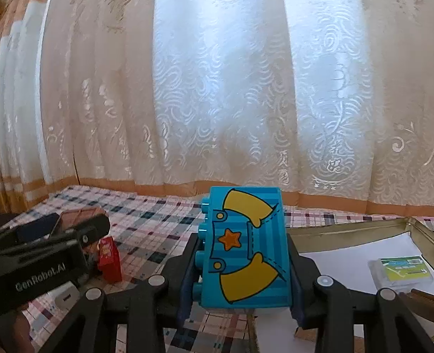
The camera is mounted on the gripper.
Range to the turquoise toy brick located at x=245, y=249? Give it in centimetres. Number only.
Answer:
9.3
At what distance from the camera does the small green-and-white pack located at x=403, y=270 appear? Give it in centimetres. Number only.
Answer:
17.1
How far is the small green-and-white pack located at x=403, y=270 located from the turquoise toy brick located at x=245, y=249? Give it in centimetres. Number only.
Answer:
23.7
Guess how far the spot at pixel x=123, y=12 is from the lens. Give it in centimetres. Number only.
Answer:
33.8
